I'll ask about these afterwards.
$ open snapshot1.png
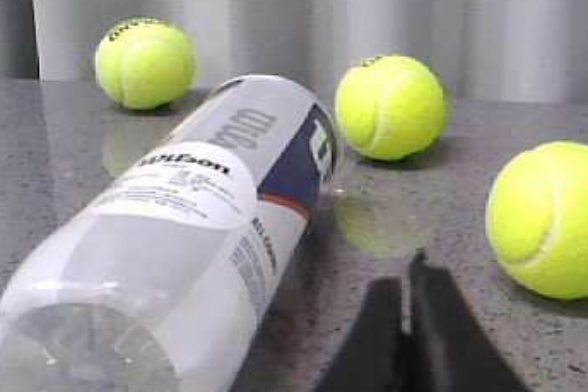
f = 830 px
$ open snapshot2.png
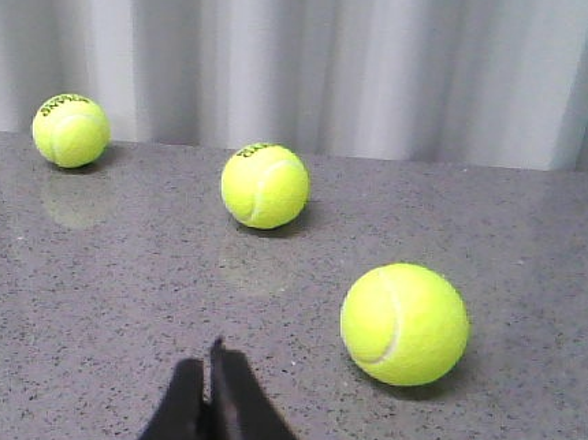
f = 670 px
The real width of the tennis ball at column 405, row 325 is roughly 7 cm.
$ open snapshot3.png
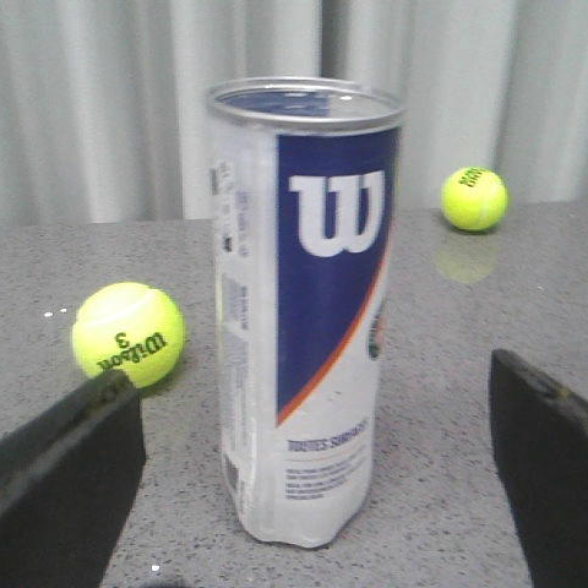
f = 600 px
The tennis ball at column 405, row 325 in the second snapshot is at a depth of 34 cm.
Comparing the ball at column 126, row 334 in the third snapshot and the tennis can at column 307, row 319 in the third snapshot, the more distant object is the ball.
